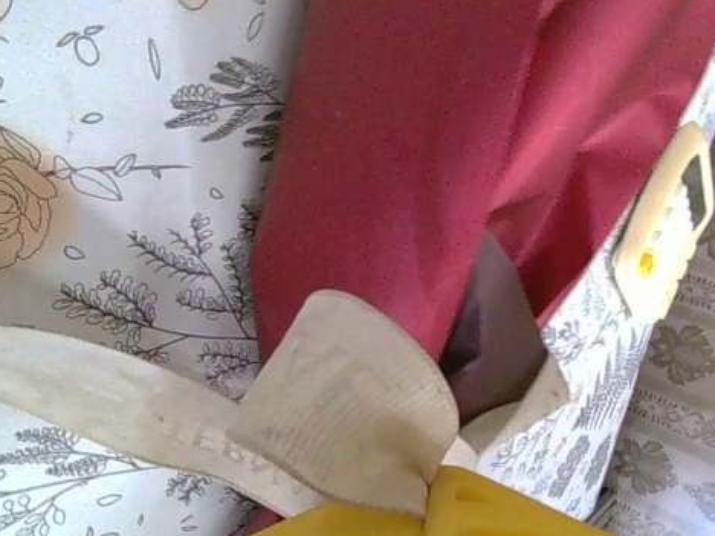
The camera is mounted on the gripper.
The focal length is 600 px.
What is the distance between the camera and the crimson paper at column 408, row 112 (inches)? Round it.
5 inches

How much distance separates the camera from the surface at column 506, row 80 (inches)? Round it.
4 inches

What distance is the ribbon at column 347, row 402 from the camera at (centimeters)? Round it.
8 centimeters

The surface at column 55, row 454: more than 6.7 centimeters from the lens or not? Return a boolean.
true

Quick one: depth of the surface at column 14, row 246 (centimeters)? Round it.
13 centimeters

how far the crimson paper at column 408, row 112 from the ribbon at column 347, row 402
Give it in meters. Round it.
0.07 meters

